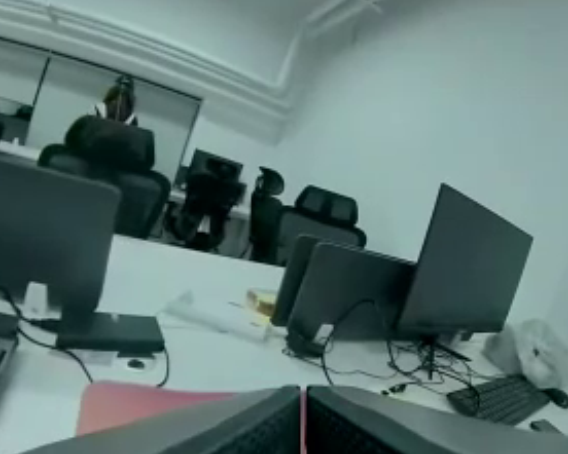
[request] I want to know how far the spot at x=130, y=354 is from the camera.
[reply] Approximately 0.481 metres.
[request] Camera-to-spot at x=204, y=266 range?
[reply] Approximately 1.078 metres.
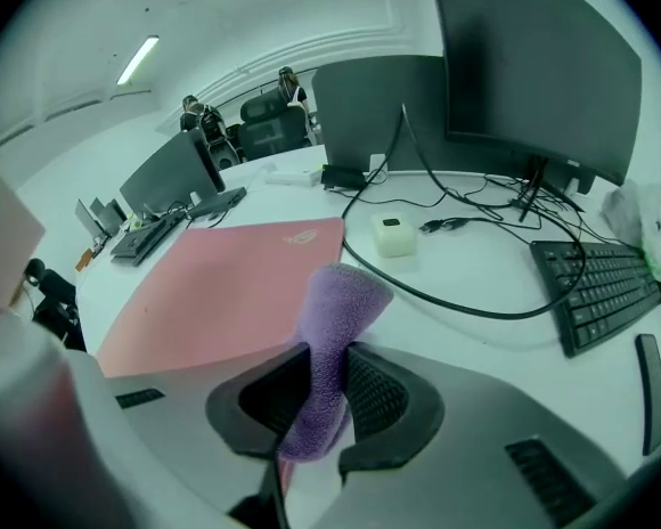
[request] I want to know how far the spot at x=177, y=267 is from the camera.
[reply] Approximately 0.279 metres.
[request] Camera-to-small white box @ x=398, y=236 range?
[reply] Approximately 0.188 metres.
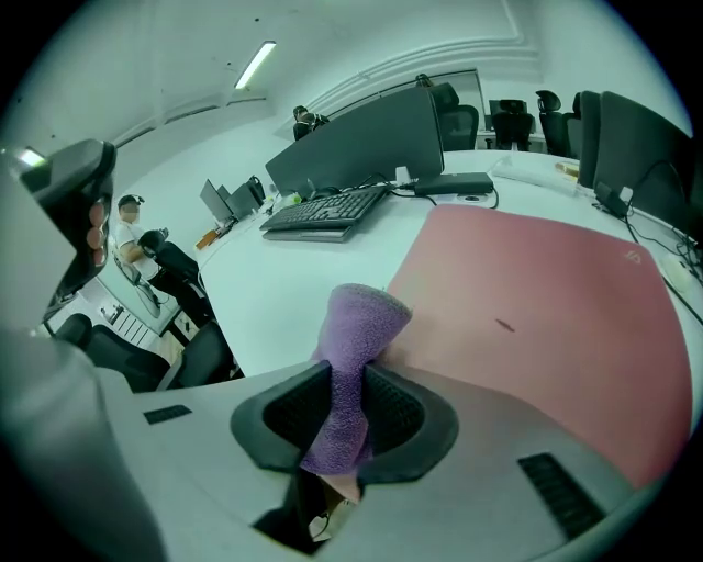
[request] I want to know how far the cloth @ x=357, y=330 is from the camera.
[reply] Approximately 0.097 metres.
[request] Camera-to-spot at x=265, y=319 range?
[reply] Approximately 0.235 metres.
